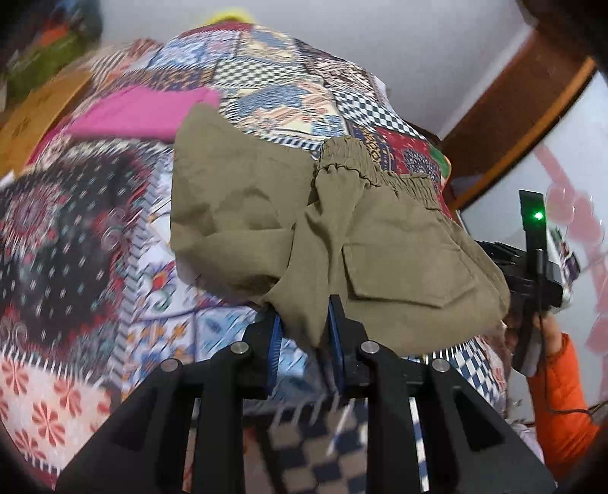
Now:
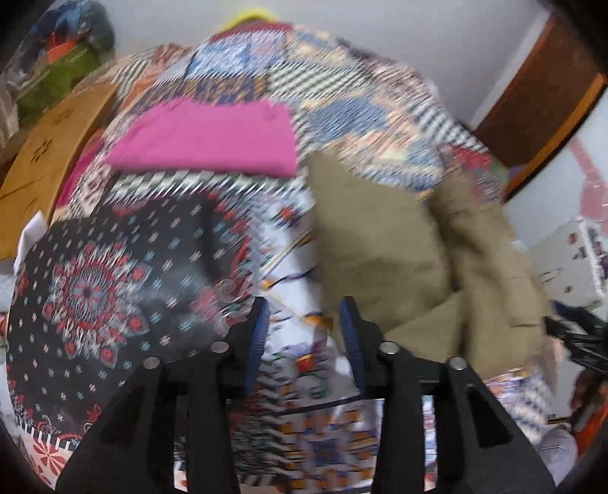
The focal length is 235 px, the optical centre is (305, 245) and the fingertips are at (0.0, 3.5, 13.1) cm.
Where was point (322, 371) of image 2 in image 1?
[168, 286]
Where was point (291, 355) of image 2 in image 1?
[150, 271]
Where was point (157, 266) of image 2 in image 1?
[76, 195]
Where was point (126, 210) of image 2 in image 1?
[71, 165]
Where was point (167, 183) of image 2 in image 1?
[105, 146]
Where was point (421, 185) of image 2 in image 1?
[315, 149]
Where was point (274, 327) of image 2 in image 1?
[145, 249]
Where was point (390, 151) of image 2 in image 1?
[295, 123]
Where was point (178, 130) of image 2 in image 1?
[125, 109]
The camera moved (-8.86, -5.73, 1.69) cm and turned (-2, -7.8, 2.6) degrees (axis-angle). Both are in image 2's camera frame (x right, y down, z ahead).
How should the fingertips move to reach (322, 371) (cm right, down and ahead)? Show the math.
Same point in image 1: (168, 286)
Lens distortion: too large to triangulate
Depth ≈ 14.5 cm
Right of the camera ≈ 1.2 cm
Down from the camera ≈ 8.7 cm
Offset = (right, down, depth) − fingertips = (1.2, 8.7, 14.5) − (0.0, 3.5, 13.1) = (1.2, 5.2, 1.4) cm
Between the fingers? no
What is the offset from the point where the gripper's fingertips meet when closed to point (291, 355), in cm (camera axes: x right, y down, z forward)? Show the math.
Same point in image 1: (150, 271)
Lens distortion: too large to triangulate
Depth ≈ 15.3 cm
Right of the camera ≈ -1.0 cm
Down from the camera ≈ 7.8 cm
Offset = (right, down, depth) − fingertips = (-1.0, 7.8, 15.3) − (0.0, 3.5, 13.1) = (-1.0, 4.3, 2.2) cm
Between the fingers? no
